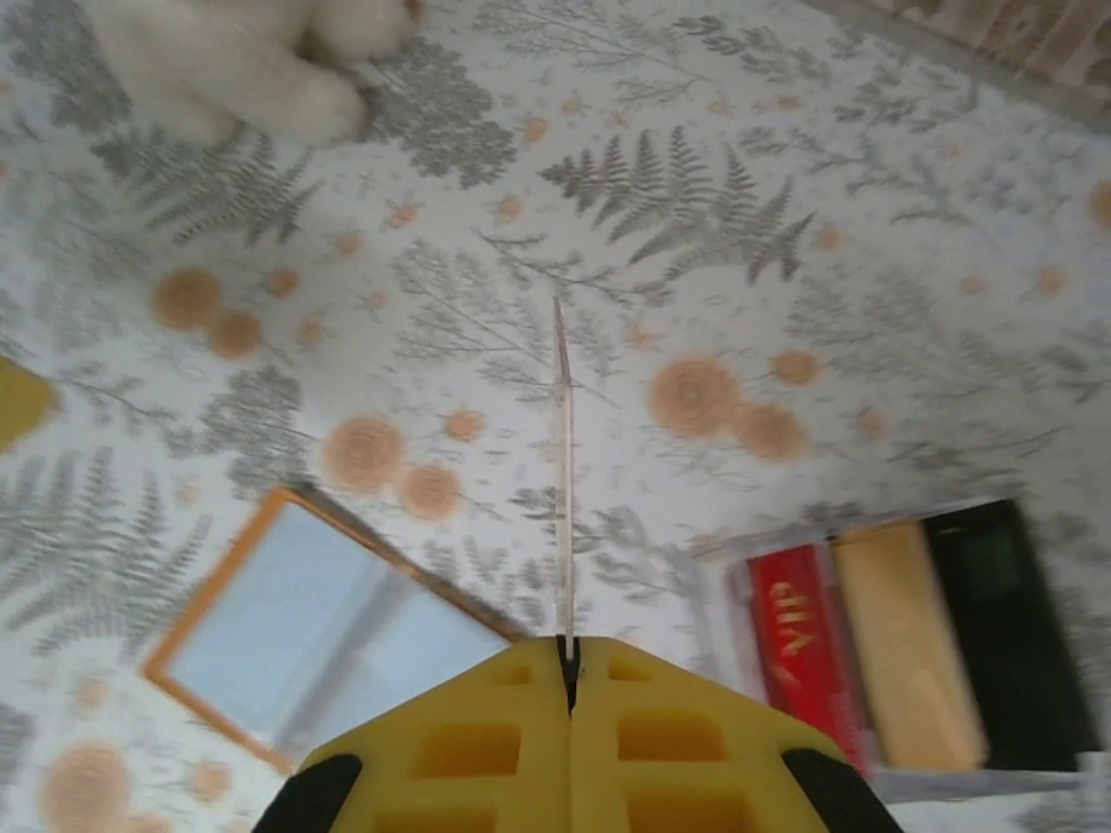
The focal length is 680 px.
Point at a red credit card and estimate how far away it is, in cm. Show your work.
Pixel: (804, 660)
Endpoints: (767, 674), (845, 656)
Apparent size = sqrt((845 - 767)^2 + (674 - 656)^2) = 80 px
Physical size ≈ 3.4 cm
Distance from the camera = focal length * physical size / apparent size = 680 * 3.4 / 80 = 28.9 cm
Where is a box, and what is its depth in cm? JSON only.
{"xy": [905, 634], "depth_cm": 25.7}
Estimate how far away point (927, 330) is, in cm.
35.4
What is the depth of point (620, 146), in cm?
40.2
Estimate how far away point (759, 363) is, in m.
0.353
